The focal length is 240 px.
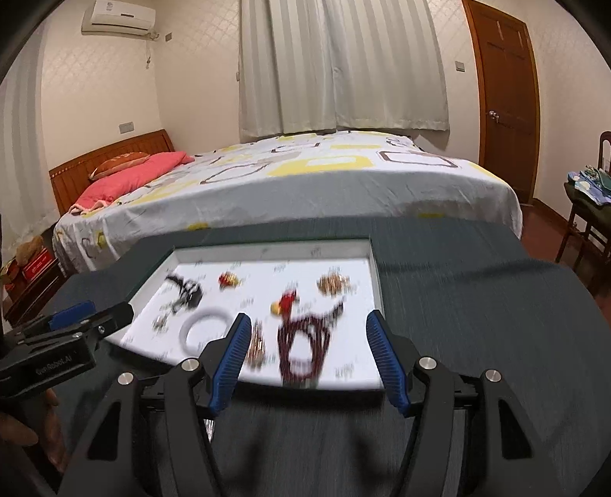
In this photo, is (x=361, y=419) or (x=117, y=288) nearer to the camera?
(x=361, y=419)

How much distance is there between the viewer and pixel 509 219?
17.10 inches

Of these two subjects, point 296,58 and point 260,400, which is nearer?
point 260,400

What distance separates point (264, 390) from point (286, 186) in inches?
17.47

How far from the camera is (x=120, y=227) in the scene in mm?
664

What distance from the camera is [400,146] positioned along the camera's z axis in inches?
36.63

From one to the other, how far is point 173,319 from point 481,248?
1.593 feet

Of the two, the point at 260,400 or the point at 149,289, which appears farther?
the point at 149,289

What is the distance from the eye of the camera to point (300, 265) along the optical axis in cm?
33.2

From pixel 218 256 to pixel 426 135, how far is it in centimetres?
190.9

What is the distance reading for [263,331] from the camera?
238mm

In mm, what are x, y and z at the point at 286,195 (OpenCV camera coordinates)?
(-43, -120, 529)

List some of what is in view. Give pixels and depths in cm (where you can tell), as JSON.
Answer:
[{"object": "bed", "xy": [306, 179], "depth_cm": 51.3}, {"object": "red-and-gold charm", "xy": [228, 279], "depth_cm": 32.1}, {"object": "white-lined tray", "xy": [367, 254]}, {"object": "white bangle", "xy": [205, 327]}, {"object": "brown door", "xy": [503, 94]}, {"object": "dark red bead necklace", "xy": [306, 347]}]

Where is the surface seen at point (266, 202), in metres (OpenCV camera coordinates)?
(-0.091, -0.107, 0.543)

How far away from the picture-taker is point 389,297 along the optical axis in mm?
257

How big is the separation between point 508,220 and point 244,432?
2.204 ft

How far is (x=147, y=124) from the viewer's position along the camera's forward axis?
65.65 inches

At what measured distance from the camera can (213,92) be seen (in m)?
1.674
